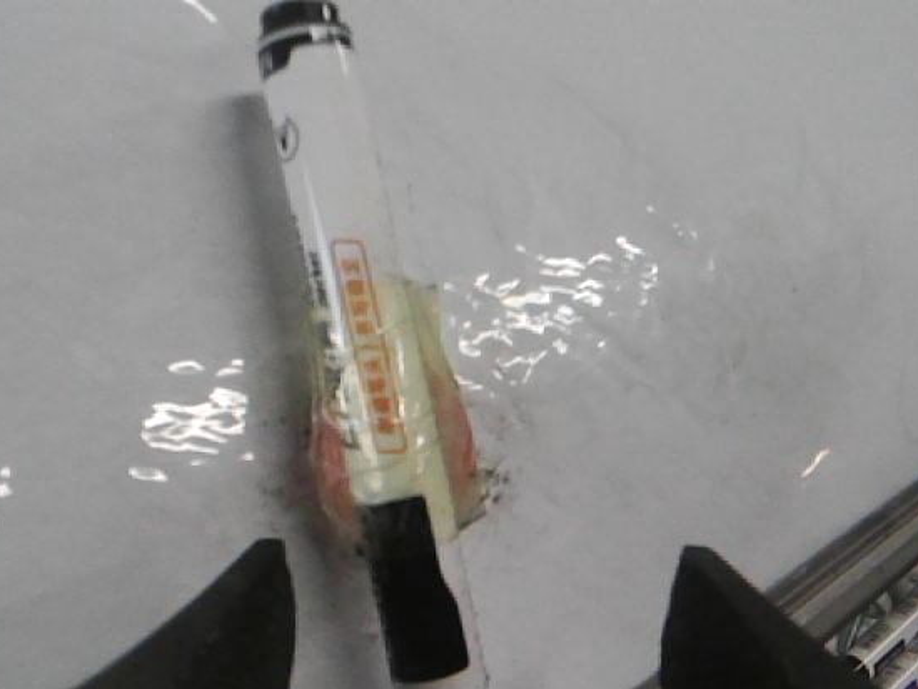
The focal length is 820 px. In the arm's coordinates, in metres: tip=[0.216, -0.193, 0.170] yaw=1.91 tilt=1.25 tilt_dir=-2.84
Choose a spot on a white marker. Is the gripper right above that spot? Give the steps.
White marker: at (376, 342)
Spot straight below the gripper: (468, 660)
Error right in the image ~ -0.019 m
Error up in the image ~ 0.029 m
Image right, in the arm's axes = (cos(yaw), sin(yaw)) = (cos(1.91), sin(1.91)) = (-0.333, 0.943)
Image up, in the arm's axes = (-sin(yaw), cos(yaw)) = (-0.943, -0.333)
Move = error right * image right + error up * image up = -0.019 * (-0.333, 0.943) + 0.029 * (-0.943, -0.333) = (-0.021, -0.028) m
Target = tip + move = (0.216, -0.193) + (-0.021, -0.028) = (0.195, -0.221) m
Distance to move = sqrt((-0.021)**2 + (-0.028)**2) = 0.035 m
Lined up (within 0.02 m)? 0.035 >= 0.02, so no
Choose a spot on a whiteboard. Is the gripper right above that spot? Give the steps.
Whiteboard: at (713, 229)
Spot straight below the gripper: (468, 660)
Error right in the image ~ 0.059 m
Error up in the image ~ 0.115 m
Image right, in the arm's axes = (cos(yaw), sin(yaw)) = (cos(1.91), sin(1.91)) = (-0.333, 0.943)
Image up, in the arm's axes = (-sin(yaw), cos(yaw)) = (-0.943, -0.333)
Move = error right * image right + error up * image up = 0.059 * (-0.333, 0.943) + 0.115 * (-0.943, -0.333) = (-0.128, 0.017) m
Target = tip + move = (0.216, -0.193) + (-0.128, 0.017) = (0.088, -0.176) m
Distance to move = sqrt((-0.128)**2 + 0.017**2) = 0.129 m
Lined up (within 0.02 m)? 0.129 >= 0.02, so no
